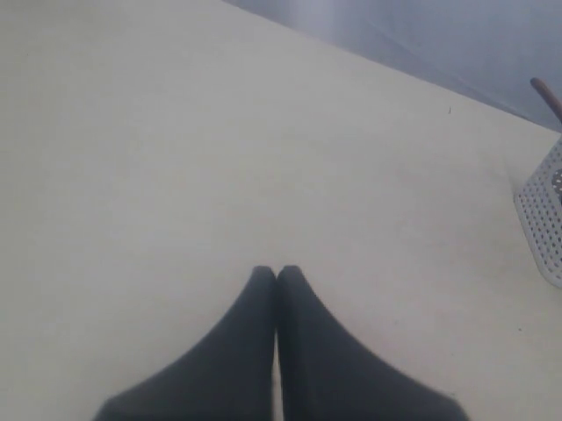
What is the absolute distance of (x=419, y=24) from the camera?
691 mm

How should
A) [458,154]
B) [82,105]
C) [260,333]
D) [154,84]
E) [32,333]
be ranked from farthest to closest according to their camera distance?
[458,154], [154,84], [82,105], [32,333], [260,333]

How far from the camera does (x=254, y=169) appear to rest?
382 millimetres

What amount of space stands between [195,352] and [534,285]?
15.77 inches

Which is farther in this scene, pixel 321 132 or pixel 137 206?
pixel 321 132

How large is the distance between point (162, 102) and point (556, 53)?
0.609 metres

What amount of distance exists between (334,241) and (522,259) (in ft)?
0.642

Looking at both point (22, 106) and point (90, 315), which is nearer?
point (90, 315)

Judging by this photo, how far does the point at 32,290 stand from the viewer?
0.247m

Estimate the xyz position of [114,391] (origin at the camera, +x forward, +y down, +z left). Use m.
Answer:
(0.223, 0.102, 0.084)

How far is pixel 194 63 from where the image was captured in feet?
1.601

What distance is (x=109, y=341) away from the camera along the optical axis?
0.784ft

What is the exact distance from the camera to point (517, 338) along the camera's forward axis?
13.13 inches

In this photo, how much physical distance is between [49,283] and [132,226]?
6.3 centimetres

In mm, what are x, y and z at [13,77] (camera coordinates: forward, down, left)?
(373, -97, 227)

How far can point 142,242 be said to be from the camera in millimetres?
291

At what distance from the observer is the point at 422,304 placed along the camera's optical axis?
12.89 inches

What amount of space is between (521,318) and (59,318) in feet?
1.100

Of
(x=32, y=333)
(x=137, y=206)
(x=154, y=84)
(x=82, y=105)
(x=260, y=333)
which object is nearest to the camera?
(x=260, y=333)

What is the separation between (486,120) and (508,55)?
0.141 metres

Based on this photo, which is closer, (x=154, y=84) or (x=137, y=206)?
(x=137, y=206)

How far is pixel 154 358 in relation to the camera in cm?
24.0

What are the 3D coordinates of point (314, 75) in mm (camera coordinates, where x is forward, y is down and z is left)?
(561, -150, -46)
